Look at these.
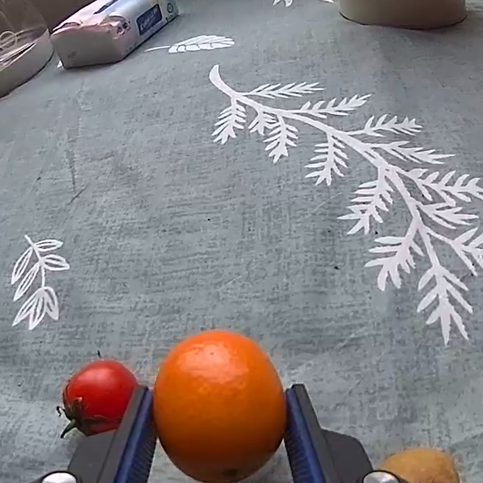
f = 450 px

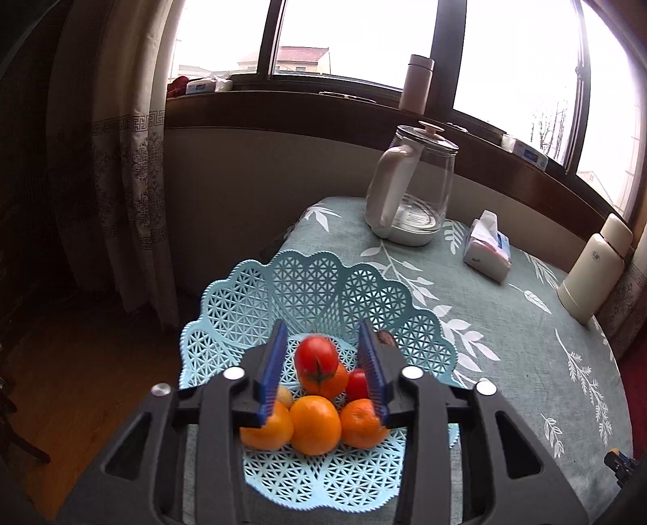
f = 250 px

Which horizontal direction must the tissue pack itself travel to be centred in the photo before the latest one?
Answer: right
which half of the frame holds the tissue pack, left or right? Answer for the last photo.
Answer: right
